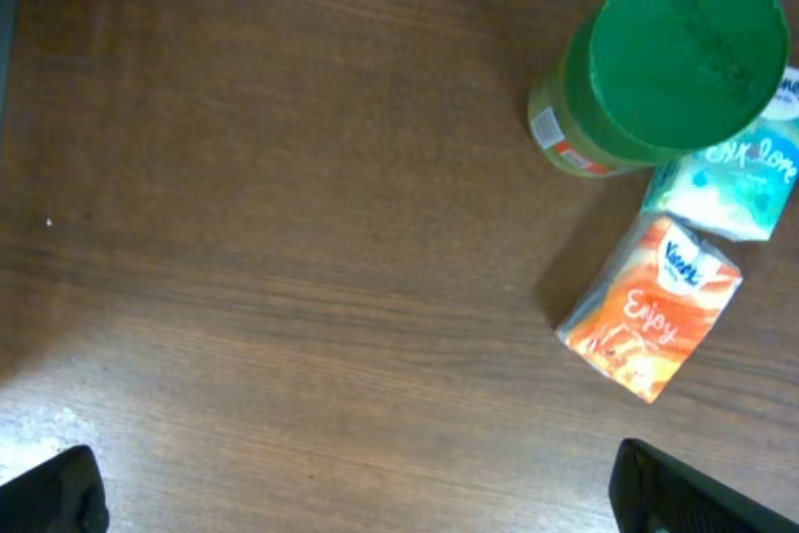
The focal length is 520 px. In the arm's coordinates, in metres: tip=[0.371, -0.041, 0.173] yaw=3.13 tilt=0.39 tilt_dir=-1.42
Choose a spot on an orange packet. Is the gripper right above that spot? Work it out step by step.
Orange packet: pixel (646, 311)
Spot straight below the gripper: (381, 328)
Error right in the picture ~ 0.125 m
Error up in the picture ~ 0.013 m
Picture right, in the arm's axes = (cos(yaw), sin(yaw)) = (cos(3.13), sin(3.13)) = (-1.000, 0.012)
Picture up, in the arm's axes = (-sin(yaw), cos(yaw)) = (-0.012, -1.000)
Move = error right * picture right + error up * picture up = 0.125 * (-1.000, 0.012) + 0.013 * (-0.012, -1.000) = (-0.125, -0.011) m
Goal = tip + move = (0.371, -0.041) + (-0.125, -0.011) = (0.246, -0.052) m
Length of the move = sqrt((-0.125)**2 + (-0.011)**2) = 0.125 m
Lined up (within 0.02 m)? 0.125 >= 0.02, so no
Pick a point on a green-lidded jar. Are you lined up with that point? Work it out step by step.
Green-lidded jar: pixel (678, 72)
Spot straight below the gripper: (381, 328)
Error right in the picture ~ 0.104 m
Error up in the picture ~ 0.103 m
Picture right, in the arm's axes = (cos(yaw), sin(yaw)) = (cos(3.13), sin(3.13)) = (-1.000, 0.012)
Picture up, in the arm's axes = (-sin(yaw), cos(yaw)) = (-0.012, -1.000)
Move = error right * picture right + error up * picture up = 0.104 * (-1.000, 0.012) + 0.103 * (-0.012, -1.000) = (-0.105, -0.102) m
Goal = tip + move = (0.371, -0.041) + (-0.105, -0.102) = (0.266, -0.143) m
Length of the move = sqrt((-0.105)**2 + (-0.102)**2) = 0.146 m
Lined up (within 0.02 m)? 0.146 >= 0.02, so no
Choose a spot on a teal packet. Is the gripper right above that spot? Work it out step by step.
Teal packet: pixel (742, 168)
Spot straight below the gripper: (381, 328)
Error right in the picture ~ 0.163 m
Error up in the picture ~ 0.080 m
Picture right, in the arm's axes = (cos(yaw), sin(yaw)) = (cos(3.13), sin(3.13)) = (-1.000, 0.012)
Picture up, in the arm's axes = (-sin(yaw), cos(yaw)) = (-0.012, -1.000)
Move = error right * picture right + error up * picture up = 0.163 * (-1.000, 0.012) + 0.080 * (-0.012, -1.000) = (-0.164, -0.078) m
Goal = tip + move = (0.371, -0.041) + (-0.164, -0.078) = (0.207, -0.119) m
Length of the move = sqrt((-0.164)**2 + (-0.078)**2) = 0.182 m
Lined up (within 0.02 m)? 0.182 >= 0.02, so no
